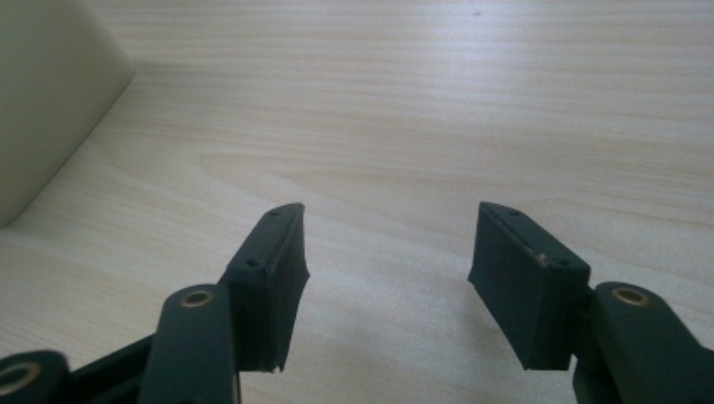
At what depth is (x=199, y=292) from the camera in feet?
0.223

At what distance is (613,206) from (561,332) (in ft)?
0.269

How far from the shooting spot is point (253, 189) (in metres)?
0.168

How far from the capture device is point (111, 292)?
0.156 meters

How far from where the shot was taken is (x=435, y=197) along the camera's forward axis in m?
0.147

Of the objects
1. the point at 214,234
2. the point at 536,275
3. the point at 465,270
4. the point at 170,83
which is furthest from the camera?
the point at 170,83

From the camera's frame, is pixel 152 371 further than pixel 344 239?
No

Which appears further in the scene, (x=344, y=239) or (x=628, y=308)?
(x=344, y=239)

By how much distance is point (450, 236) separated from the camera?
13.8cm

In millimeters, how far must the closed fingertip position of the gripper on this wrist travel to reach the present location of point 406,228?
33

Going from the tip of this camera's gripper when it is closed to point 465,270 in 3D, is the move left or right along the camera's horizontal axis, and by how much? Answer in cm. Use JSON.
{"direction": "right", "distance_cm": 3.0}

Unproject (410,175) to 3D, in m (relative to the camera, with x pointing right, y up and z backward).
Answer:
(0.023, 0.011, -0.155)

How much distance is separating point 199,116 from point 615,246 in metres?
0.201

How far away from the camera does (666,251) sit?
0.120 meters

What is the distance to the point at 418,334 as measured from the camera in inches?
4.84

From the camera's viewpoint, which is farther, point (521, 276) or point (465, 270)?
point (465, 270)

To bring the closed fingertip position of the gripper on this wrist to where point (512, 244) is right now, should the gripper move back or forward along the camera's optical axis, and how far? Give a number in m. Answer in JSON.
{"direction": "back", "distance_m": 0.032}

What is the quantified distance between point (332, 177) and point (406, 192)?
0.034 metres

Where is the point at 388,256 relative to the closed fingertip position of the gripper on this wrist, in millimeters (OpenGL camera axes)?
(3, -14, -27)

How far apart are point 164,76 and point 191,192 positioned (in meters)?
0.099

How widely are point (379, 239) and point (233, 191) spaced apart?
74 mm

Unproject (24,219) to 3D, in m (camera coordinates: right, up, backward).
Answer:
(-0.173, -0.009, -0.189)

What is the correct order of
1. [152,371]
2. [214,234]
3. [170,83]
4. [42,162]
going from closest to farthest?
[152,371]
[214,234]
[42,162]
[170,83]

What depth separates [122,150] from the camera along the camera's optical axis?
200mm

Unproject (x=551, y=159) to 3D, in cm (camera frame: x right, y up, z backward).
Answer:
(7.8, 1.7, -14.5)

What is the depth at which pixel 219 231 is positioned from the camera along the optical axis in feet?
0.527

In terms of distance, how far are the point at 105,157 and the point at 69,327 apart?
9.3cm
